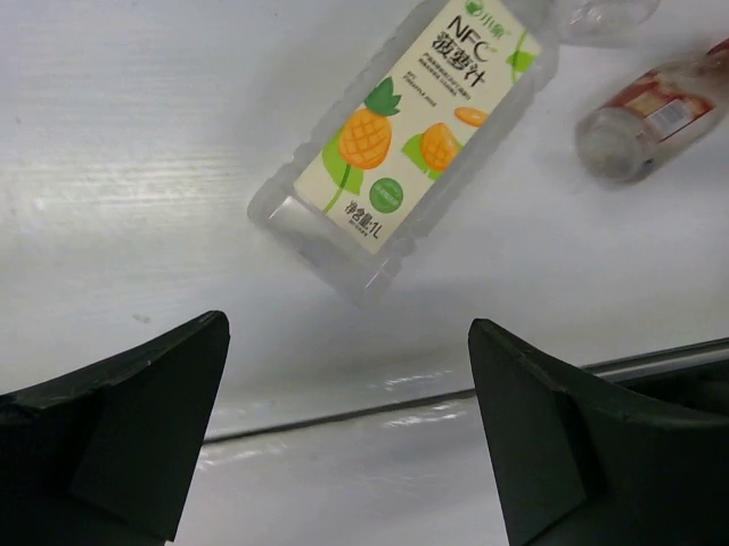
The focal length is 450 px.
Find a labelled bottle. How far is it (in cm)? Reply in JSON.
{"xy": [672, 107], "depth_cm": 28.8}
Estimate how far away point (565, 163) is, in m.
0.33
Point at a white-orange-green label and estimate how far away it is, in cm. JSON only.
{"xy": [376, 170], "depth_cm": 21.3}
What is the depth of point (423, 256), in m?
0.31
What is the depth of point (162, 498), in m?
0.10
